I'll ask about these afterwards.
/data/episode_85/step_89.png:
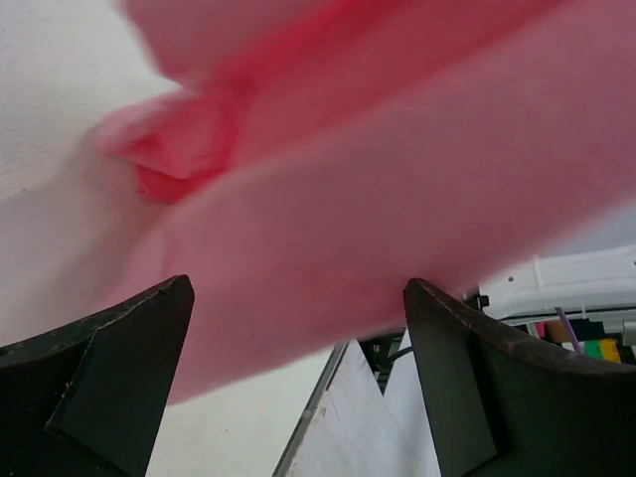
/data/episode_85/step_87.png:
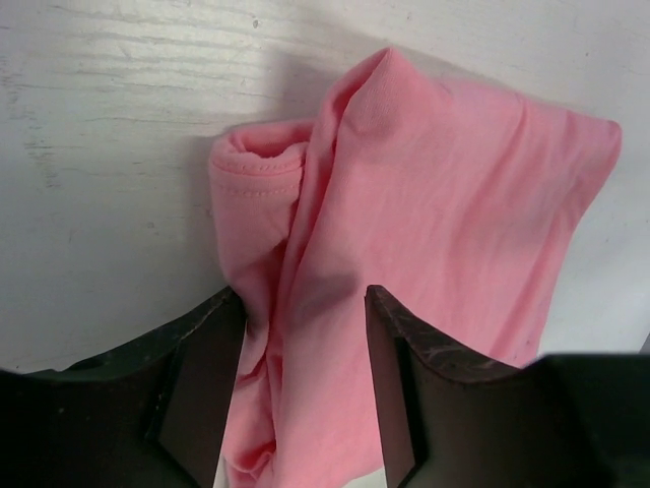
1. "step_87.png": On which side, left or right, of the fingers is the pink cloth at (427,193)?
right
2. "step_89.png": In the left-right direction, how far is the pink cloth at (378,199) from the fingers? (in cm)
3.3 centimeters to the right
